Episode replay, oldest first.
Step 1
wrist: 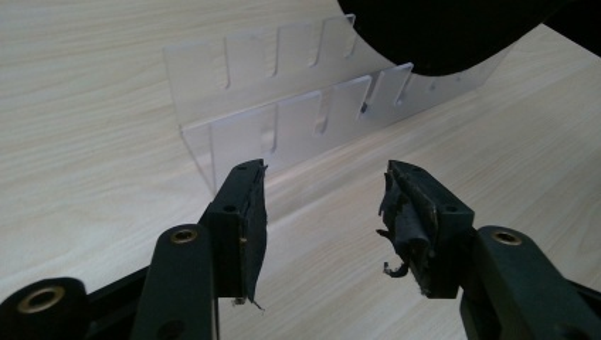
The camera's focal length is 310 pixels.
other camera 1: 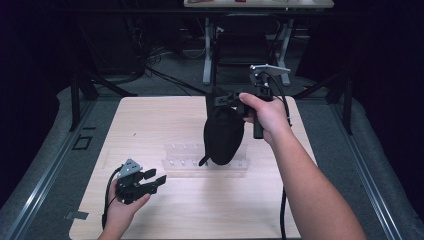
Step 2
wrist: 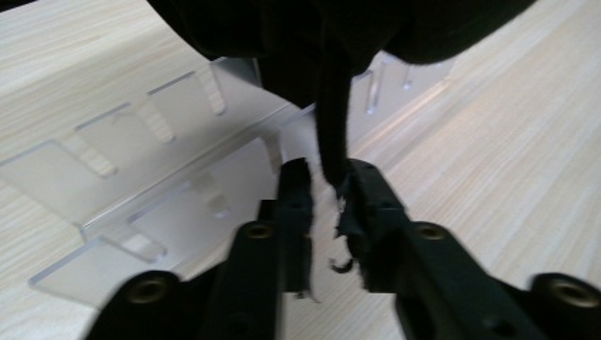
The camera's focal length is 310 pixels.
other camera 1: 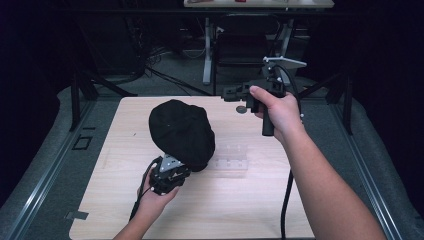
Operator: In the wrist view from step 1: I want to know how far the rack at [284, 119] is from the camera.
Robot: 0.173 m
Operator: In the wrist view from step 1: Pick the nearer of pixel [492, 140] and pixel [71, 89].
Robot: pixel [71, 89]
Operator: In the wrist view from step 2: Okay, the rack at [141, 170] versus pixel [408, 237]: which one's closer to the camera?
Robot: pixel [408, 237]
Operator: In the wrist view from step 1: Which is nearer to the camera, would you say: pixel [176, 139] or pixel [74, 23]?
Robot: pixel [176, 139]
